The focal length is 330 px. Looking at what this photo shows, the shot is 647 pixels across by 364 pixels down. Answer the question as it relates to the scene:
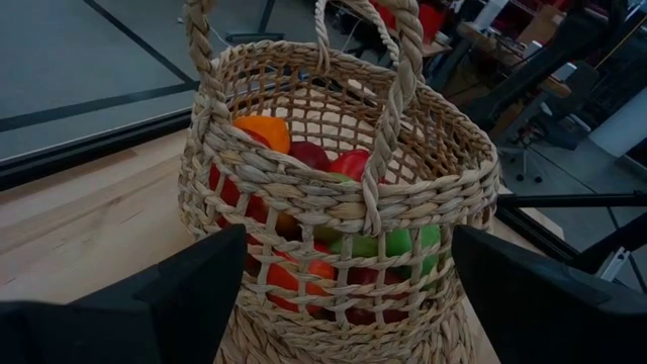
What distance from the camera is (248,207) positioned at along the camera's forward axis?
0.684 ft

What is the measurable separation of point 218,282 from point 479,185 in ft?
0.64

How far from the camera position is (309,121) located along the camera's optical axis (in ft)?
1.47

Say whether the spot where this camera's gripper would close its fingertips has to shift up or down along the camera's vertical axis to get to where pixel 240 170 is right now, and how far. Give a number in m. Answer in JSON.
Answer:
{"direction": "up", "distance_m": 0.028}

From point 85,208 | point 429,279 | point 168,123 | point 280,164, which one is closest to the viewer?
point 280,164

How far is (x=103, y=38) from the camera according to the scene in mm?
2039

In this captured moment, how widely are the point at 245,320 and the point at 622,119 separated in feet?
20.51

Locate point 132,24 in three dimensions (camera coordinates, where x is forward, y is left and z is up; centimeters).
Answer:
(231.4, 137.8, 114.4)

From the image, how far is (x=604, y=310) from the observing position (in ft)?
0.18

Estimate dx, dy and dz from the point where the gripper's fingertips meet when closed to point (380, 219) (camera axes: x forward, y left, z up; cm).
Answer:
(7.5, -2.1, -0.1)

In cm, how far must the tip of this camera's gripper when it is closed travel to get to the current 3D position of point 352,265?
9.2

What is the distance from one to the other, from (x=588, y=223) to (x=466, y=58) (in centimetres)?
254.8

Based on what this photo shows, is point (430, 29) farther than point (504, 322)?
Yes

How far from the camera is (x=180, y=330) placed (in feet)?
0.22

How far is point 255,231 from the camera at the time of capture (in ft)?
0.66

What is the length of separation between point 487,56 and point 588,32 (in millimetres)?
2018

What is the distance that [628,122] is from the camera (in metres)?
4.65

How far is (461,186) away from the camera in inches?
8.35

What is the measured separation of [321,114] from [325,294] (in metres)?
0.29

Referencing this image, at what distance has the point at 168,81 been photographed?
203.2cm

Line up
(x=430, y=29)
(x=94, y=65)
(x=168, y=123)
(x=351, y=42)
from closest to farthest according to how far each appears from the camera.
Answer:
(x=168, y=123)
(x=94, y=65)
(x=430, y=29)
(x=351, y=42)

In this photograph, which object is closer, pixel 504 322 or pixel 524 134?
pixel 504 322

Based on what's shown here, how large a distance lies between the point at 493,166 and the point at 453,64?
2.55 meters

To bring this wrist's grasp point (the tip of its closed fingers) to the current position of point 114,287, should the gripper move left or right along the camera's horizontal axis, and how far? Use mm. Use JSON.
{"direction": "left", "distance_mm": 52}

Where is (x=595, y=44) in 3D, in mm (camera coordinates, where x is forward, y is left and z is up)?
(602, -503, 260)

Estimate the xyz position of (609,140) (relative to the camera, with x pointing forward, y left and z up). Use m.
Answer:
(4.833, -4.237, 0.669)

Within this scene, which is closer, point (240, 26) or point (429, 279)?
point (429, 279)
